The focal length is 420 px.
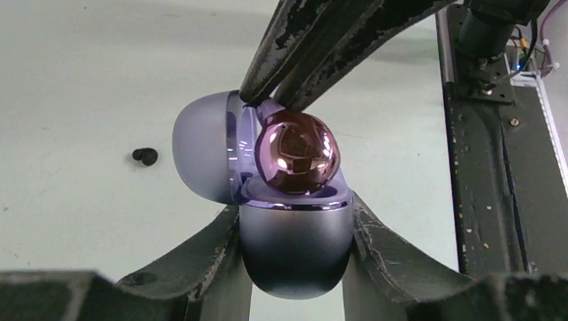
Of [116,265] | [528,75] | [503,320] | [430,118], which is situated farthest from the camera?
[528,75]

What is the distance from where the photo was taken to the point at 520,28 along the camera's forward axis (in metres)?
0.602

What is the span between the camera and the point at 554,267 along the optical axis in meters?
0.395

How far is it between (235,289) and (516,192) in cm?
42.9

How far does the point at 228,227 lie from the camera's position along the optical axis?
4.28 inches

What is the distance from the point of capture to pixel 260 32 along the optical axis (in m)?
0.600

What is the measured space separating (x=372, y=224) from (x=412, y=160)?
15.15 inches

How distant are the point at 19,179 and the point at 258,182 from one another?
454 millimetres

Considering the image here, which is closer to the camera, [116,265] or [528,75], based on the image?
[116,265]

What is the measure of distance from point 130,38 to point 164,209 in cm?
28.2

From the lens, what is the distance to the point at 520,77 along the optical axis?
547 millimetres

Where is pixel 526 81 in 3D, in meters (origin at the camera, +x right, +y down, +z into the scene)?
(0.322, -0.105, 0.542)

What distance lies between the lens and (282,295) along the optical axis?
10.6cm

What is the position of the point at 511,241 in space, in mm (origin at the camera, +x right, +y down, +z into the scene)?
(227, 81, 412)

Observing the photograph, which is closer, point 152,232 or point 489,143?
point 152,232

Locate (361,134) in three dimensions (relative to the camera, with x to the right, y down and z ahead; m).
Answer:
(0.092, -0.031, 0.495)

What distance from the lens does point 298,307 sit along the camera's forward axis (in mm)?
382

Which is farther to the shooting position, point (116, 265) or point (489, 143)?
point (489, 143)

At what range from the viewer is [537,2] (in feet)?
1.491

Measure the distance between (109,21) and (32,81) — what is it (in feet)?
0.453

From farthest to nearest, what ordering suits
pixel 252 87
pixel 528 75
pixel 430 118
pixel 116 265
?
pixel 528 75 > pixel 430 118 > pixel 116 265 > pixel 252 87

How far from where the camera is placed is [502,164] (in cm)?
46.4

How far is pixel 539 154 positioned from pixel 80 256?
50.1 cm
